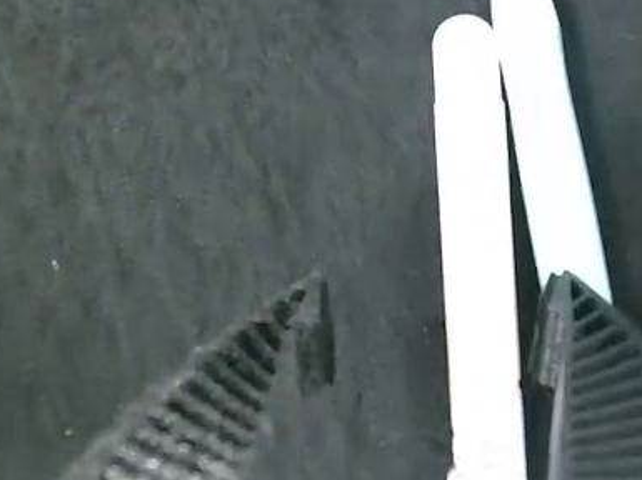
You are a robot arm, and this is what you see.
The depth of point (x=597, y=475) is 8.5cm.
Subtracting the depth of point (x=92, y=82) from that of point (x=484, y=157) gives -2.3cm.
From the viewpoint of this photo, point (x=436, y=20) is 13.9cm away.
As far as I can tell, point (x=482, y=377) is 13.0cm from the camera.
